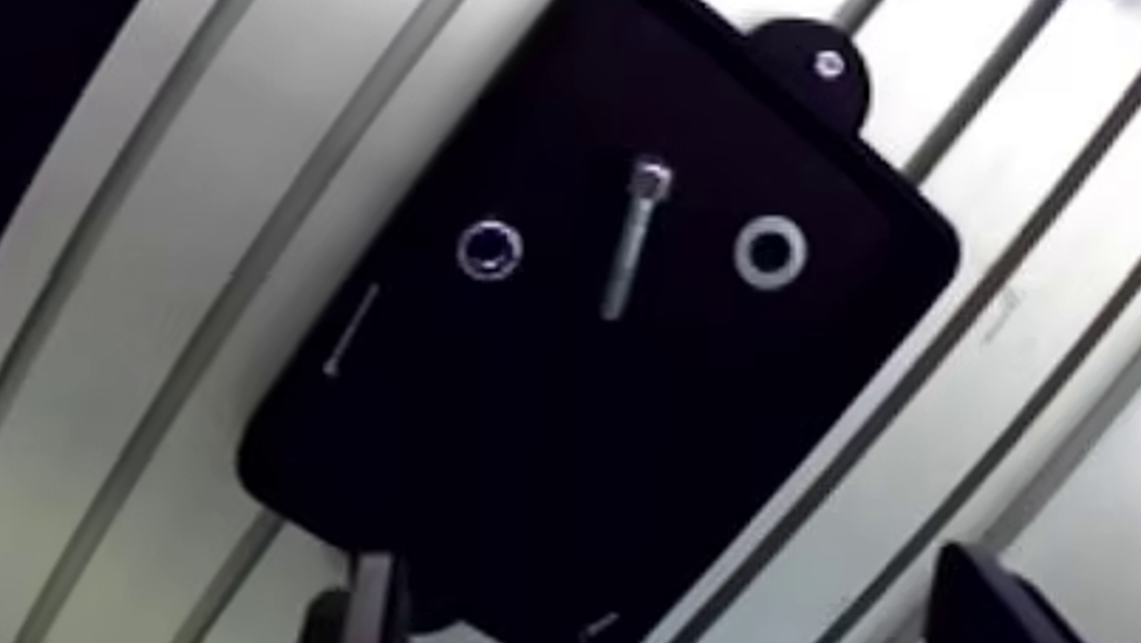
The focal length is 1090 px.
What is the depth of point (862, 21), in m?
0.303
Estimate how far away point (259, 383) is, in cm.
34.0
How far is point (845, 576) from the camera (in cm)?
38.7
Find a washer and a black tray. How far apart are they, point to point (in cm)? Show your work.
Washer: pixel (771, 253), depth ≈ 32.4 cm
Black tray: pixel (508, 480), depth ≈ 34.8 cm
Gap in the image plane ≈ 10.7 cm
Depth gap = 34.8 − 32.4 = 2.4 cm
Straight-line distance = √(gap in the image plane² + depth gap²) = √(10.7² + 2.4²) = 11.0 cm
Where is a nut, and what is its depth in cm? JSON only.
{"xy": [491, 253], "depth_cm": 31.7}
